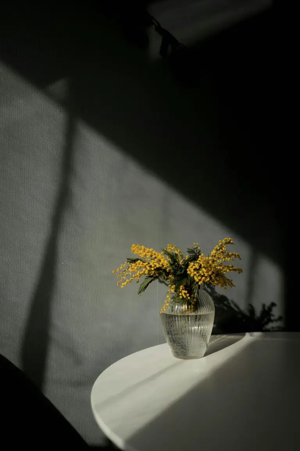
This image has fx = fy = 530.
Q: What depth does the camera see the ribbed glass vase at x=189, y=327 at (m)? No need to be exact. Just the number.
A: 1.4
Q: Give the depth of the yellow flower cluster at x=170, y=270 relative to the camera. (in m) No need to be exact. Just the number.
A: 1.5
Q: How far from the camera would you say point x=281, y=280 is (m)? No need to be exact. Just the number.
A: 1.9
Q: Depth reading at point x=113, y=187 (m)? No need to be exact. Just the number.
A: 1.7
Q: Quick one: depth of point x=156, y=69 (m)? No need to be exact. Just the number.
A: 1.8
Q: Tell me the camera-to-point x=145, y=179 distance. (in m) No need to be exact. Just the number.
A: 1.8
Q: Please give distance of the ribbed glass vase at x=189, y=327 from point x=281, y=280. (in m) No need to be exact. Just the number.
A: 0.6
